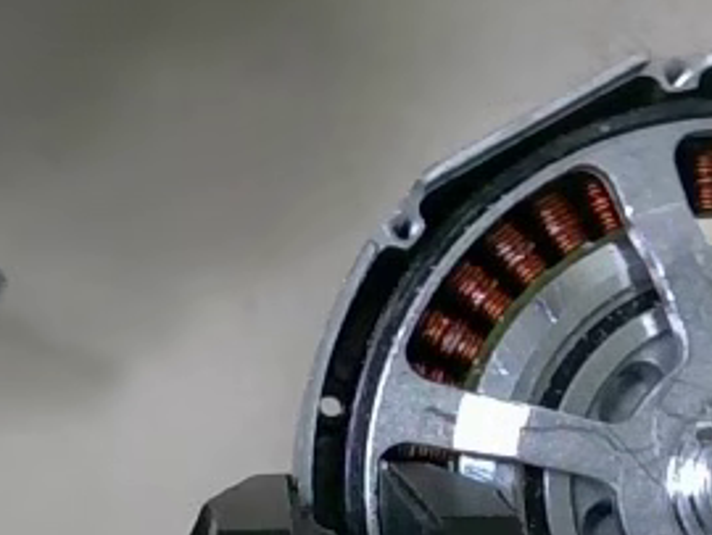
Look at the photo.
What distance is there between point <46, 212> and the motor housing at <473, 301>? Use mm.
67 millimeters
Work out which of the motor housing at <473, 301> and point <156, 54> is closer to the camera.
the motor housing at <473, 301>
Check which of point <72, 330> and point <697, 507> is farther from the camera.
point <72, 330>
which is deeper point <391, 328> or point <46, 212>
point <46, 212>
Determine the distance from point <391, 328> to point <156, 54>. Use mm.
65 millimeters
